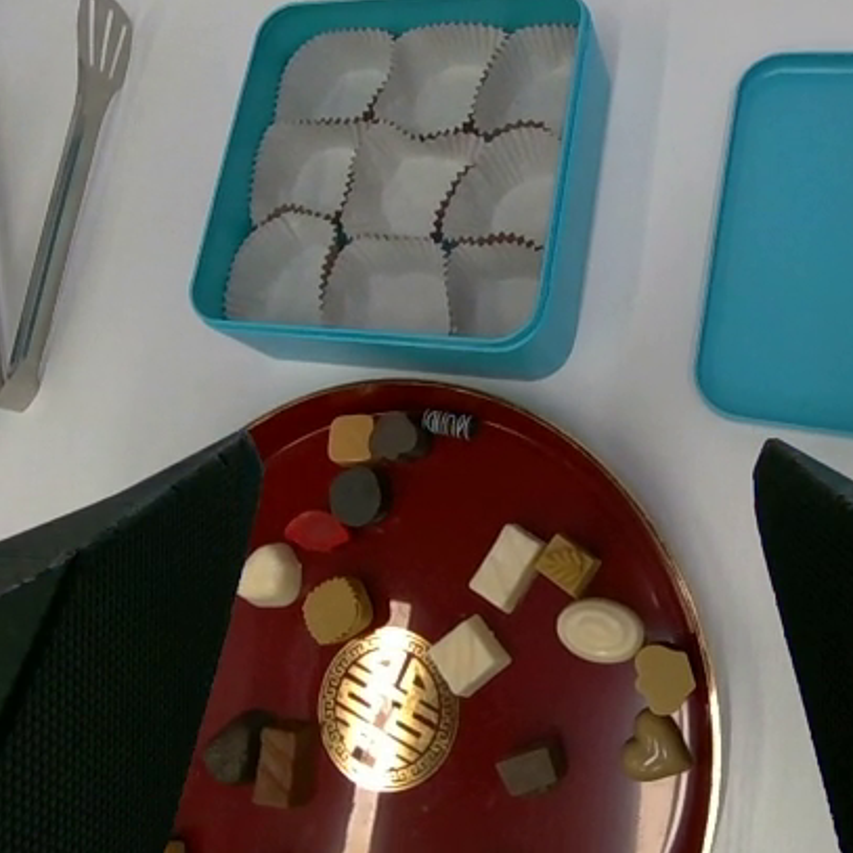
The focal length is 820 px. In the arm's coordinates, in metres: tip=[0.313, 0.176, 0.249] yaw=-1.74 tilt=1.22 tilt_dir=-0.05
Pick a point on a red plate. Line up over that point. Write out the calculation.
Red plate: at (522, 476)
Spot straight below the gripper: (664, 559)
Offset right in the image ≈ -0.067 m
Offset up in the image ≈ 0.040 m
Image right, in the arm's axes = (cos(yaw), sin(yaw)) = (cos(-1.74), sin(-1.74)) = (-0.168, -0.986)
Image up, in the arm's axes = (-sin(yaw), cos(yaw)) = (0.986, -0.168)
Move = offset right × image right + offset up × image up = -0.067 × (-0.168, -0.986) + 0.040 × (0.986, -0.168) = (0.051, 0.059) m
Goal = tip + move = (0.313, 0.176) + (0.051, 0.059) = (0.364, 0.235) m
Length of the move = √(0.051² + 0.059²) = 0.078 m
Lined up before moving (within 0.02 m)? 0.078 ≥ 0.02, so no
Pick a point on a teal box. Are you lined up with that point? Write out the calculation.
Teal box: at (537, 351)
Spot straight below the gripper: (664, 559)
Offset right in the image ≈ -0.050 m
Offset up in the image ≈ 0.090 m
Image right, in the arm's axes = (cos(yaw), sin(yaw)) = (cos(-1.74), sin(-1.74)) = (-0.168, -0.986)
Image up, in the arm's axes = (-sin(yaw), cos(yaw)) = (0.986, -0.168)
Move = offset right × image right + offset up × image up = -0.050 × (-0.168, -0.986) + 0.090 × (0.986, -0.168) = (0.097, 0.034) m
Goal = tip + move = (0.313, 0.176) + (0.097, 0.034) = (0.410, 0.210) m
Length of the move = √(0.097² + 0.034²) = 0.103 m
Lined up (within 0.02 m)? 0.103 ≥ 0.02, so no
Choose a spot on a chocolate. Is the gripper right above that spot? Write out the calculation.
Chocolate: at (359, 489)
Spot straight below the gripper: (664, 559)
Offset right in the image ≈ -0.143 m
Offset up in the image ≈ 0.035 m
Image right, in the arm's axes = (cos(yaw), sin(yaw)) = (cos(-1.74), sin(-1.74)) = (-0.168, -0.986)
Image up, in the arm's axes = (-sin(yaw), cos(yaw)) = (0.986, -0.168)
Move = offset right × image right + offset up × image up = -0.143 × (-0.168, -0.986) + 0.035 × (0.986, -0.168) = (0.059, 0.135) m
Goal = tip + move = (0.313, 0.176) + (0.059, 0.135) = (0.372, 0.311) m
Length of the move = √(0.059² + 0.135²) = 0.147 m
Lined up (within 0.02 m)? 0.147 ≥ 0.02, so no
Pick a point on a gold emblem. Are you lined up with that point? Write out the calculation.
Gold emblem: at (386, 707)
Spot straight below the gripper: (664, 559)
Offset right in the image ≈ -0.131 m
Offset up in the image ≈ -0.062 m
Image right, in the arm's axes = (cos(yaw), sin(yaw)) = (cos(-1.74), sin(-1.74)) = (-0.168, -0.986)
Image up, in the arm's axes = (-sin(yaw), cos(yaw)) = (0.986, -0.168)
Move = offset right × image right + offset up × image up = -0.131 × (-0.168, -0.986) + (-0.062) × (0.986, -0.168) = (-0.039, 0.140) m
Goal = tip + move = (0.313, 0.176) + (-0.039, 0.140) = (0.274, 0.316) m
Length of the move = √((-0.039)² + 0.140²) = 0.145 m
Lined up (within 0.02 m)? 0.145 ≥ 0.02, so no
